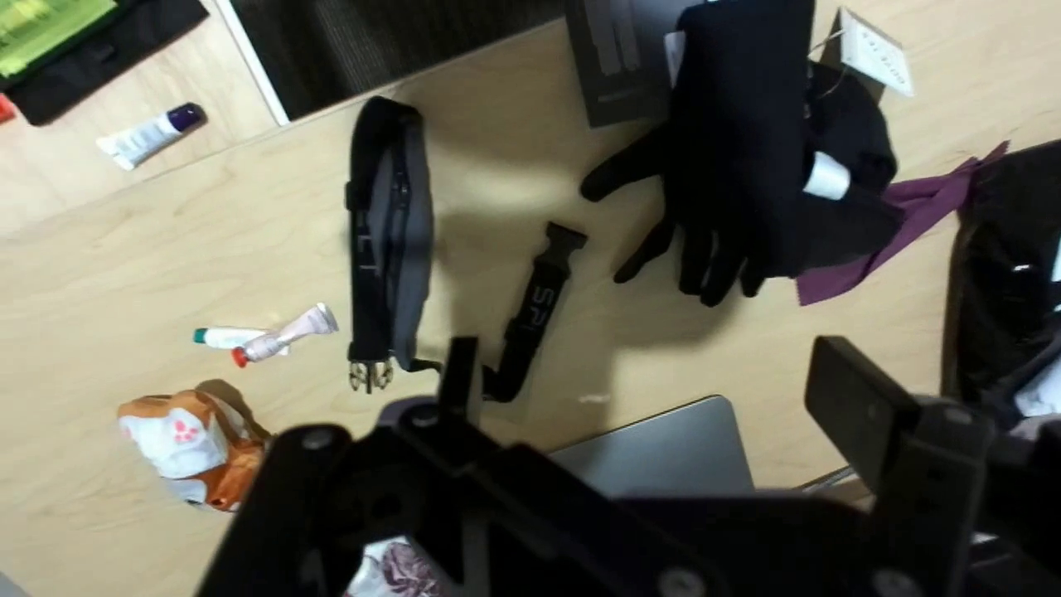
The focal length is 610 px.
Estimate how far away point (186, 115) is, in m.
0.47
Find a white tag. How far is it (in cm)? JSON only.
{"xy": [878, 54], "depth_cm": 41.9}
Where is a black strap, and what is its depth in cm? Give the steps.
Pixel: (536, 299)
Edges: (493, 399), (569, 229)
Size in pixels = √((569 − 493)² + (399 − 229)²) = 186 px
Real size ≈ 15.2 cm
Distance = focal length × real size ÷ size in pixels = 610 × 15.2 ÷ 186 = 49.8 cm
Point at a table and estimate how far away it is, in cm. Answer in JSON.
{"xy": [90, 323], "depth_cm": 47.7}
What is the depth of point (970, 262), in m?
0.52
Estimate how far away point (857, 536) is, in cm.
7.9
